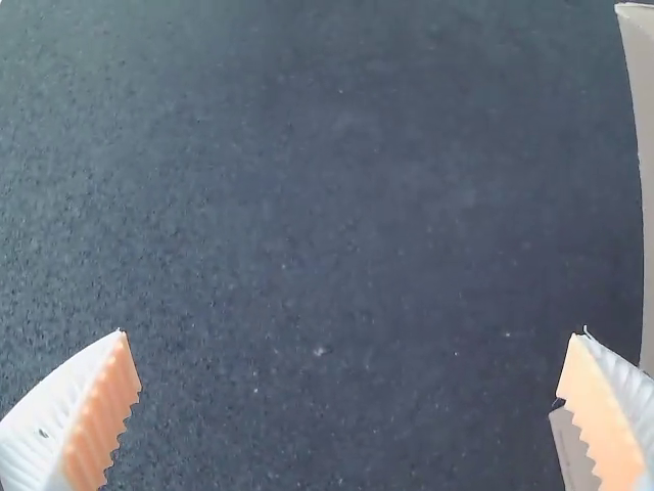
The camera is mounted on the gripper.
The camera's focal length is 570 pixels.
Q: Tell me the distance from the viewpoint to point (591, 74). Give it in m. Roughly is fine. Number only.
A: 0.36
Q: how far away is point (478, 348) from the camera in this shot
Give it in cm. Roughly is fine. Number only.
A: 27
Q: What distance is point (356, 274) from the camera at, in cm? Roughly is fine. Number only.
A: 29
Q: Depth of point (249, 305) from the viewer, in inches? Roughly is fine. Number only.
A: 11
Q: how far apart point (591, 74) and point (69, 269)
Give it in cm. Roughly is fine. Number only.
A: 37
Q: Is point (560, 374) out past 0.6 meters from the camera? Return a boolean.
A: false
